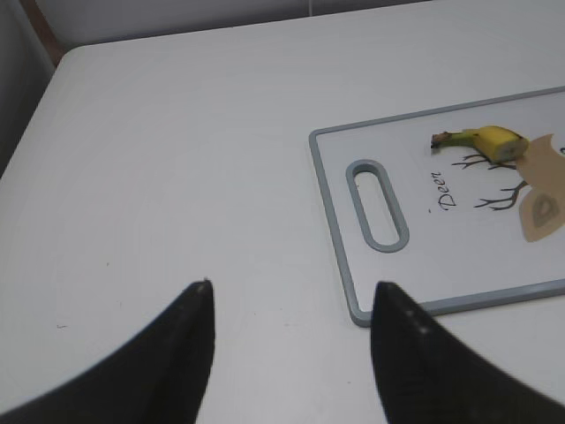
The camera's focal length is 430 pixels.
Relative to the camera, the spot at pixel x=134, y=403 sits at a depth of 6.6 centimetres.
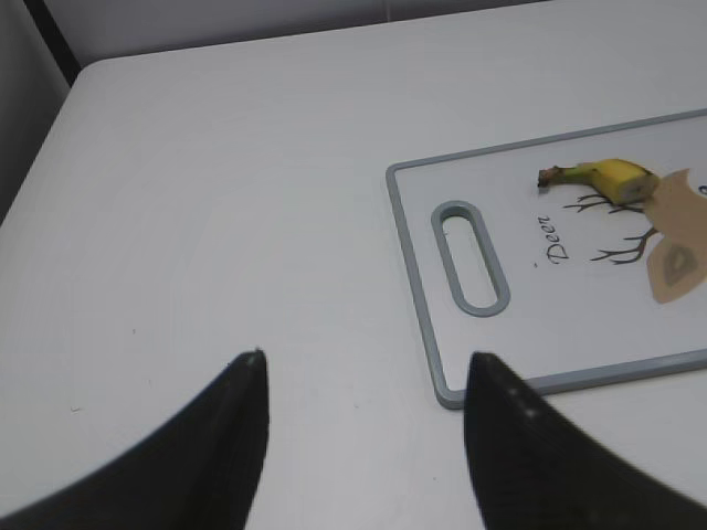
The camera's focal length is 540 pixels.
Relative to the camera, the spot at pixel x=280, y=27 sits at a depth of 68.8 centimetres.
